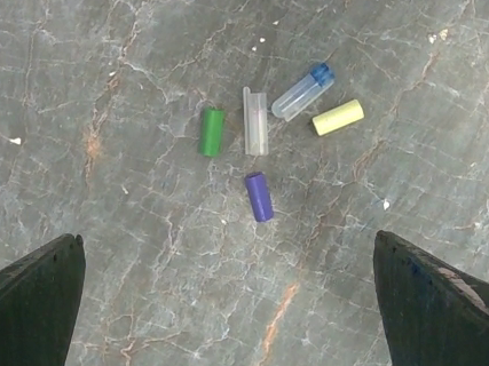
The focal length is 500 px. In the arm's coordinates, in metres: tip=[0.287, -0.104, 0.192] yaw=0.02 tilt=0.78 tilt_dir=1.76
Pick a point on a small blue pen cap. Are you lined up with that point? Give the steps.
Small blue pen cap: at (260, 203)
Where the gripper would land if lowered vertically: (276, 177)
Error right in the image ≈ -0.009 m
Error up in the image ≈ -0.016 m
Image right, in the arm's axes = (cos(yaw), sin(yaw)) = (cos(0.02), sin(0.02)) = (1.000, 0.020)
Image up, in the arm's axes = (-sin(yaw), cos(yaw)) = (-0.020, 1.000)
Move = error right × image right + error up × image up = -0.009 × (1.000, 0.020) + (-0.016) × (-0.020, 1.000) = (-0.009, -0.016) m
Goal = tip + move = (0.287, -0.104) + (-0.009, -0.016) = (0.278, -0.120) m
Length of the move = √((-0.009)² + (-0.016)²) = 0.018 m
Lined up (within 0.02 m)? 0.018 < 0.02, so yes
